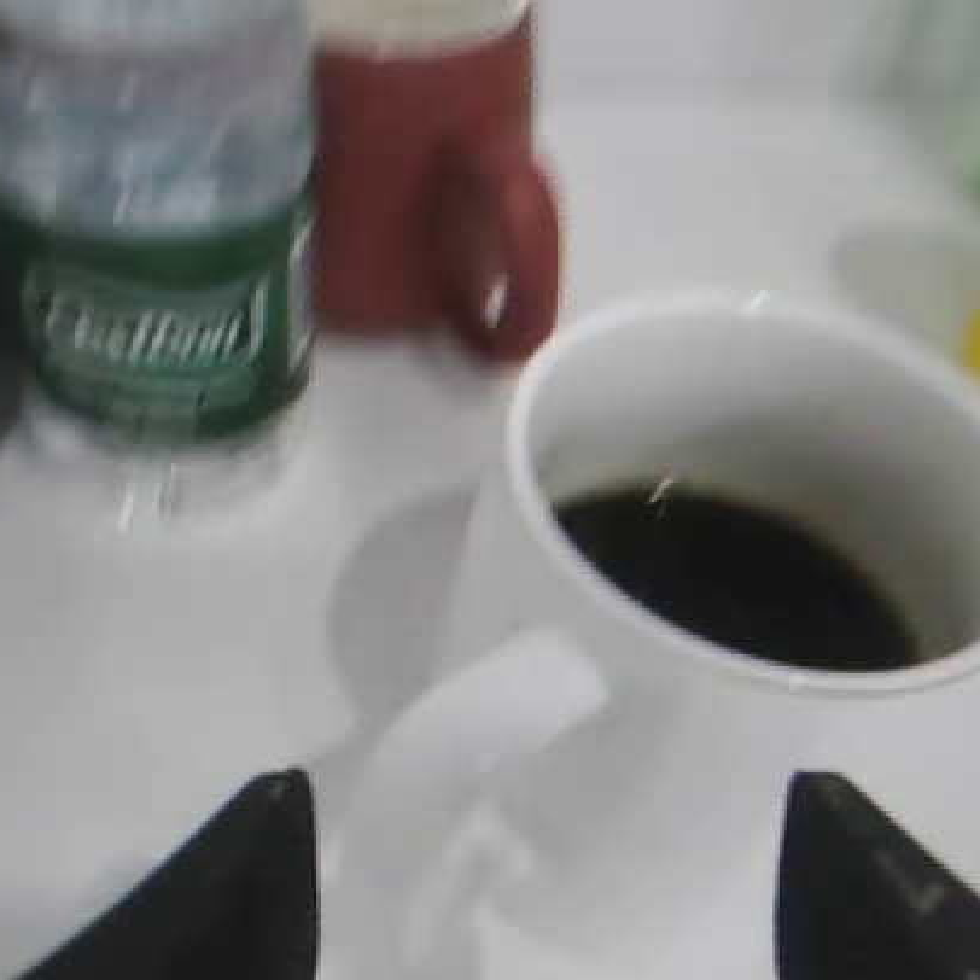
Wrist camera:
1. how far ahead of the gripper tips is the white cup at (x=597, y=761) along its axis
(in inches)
1.7in
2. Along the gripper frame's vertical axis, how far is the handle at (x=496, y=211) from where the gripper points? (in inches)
1.8in up
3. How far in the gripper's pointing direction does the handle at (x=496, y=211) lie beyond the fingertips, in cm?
16.5cm
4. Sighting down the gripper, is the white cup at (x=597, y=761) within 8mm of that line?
no
